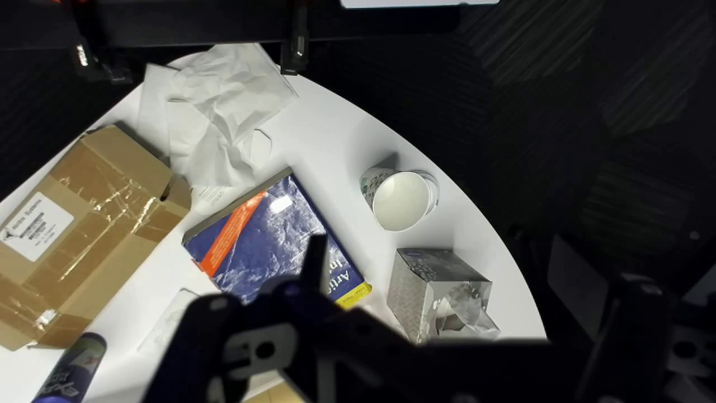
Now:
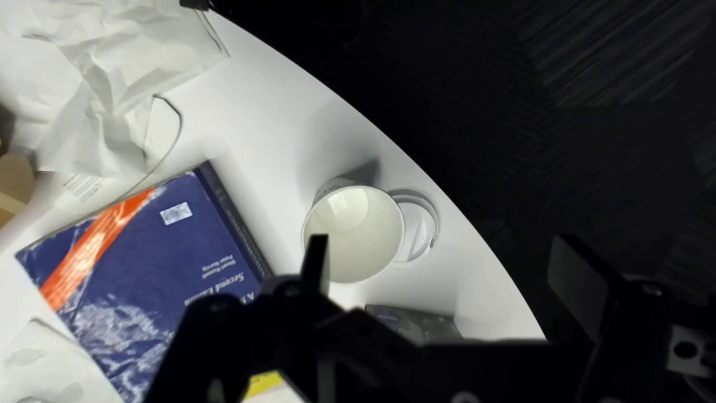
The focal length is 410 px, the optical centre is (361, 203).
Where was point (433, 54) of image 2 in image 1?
[392, 51]
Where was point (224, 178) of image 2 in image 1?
[300, 178]
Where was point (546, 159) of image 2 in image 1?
[490, 128]
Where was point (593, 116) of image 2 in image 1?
[523, 88]
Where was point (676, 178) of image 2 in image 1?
[591, 131]
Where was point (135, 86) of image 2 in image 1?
[243, 124]
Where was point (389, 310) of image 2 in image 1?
[412, 250]
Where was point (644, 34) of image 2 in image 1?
[555, 18]
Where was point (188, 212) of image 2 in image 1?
[289, 202]
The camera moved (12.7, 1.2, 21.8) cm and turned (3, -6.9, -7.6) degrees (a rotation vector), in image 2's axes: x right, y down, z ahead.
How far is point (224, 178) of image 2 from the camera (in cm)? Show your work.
In image 1: (300, 178)
Lens distortion: small
Without the rotation = (300, 178) rotated by (-3, 6.9, 7.6) degrees = (352, 195)
Parallax in x = 352 - 224 = 128 px
Pixels from centre = 352 - 361 = -9 px
Depth = (focal length * move right - pixels from centre * move ahead) / parallax = (410 * 12.7 - (-9) * 21.8) / 128 = (5207 - (-196.2)) / 128 = 5403.2 / 128 = 42.2 cm
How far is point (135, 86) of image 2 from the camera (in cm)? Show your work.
In image 1: (243, 124)
Lens distortion: small
Without the rotation = (243, 124) rotated by (-3, 6.9, 7.6) degrees = (305, 137)
Parallax in x = 305 - 135 = 170 px
Pixels from centre = 305 - 361 = -56 px
Depth = (focal length * move right - pixels from centre * move ahead) / parallax = (410 * 12.7 - (-56) * 21.8) / 170 = (5207 - (-1220.8)) / 170 = 6427.8 / 170 = 37.8 cm
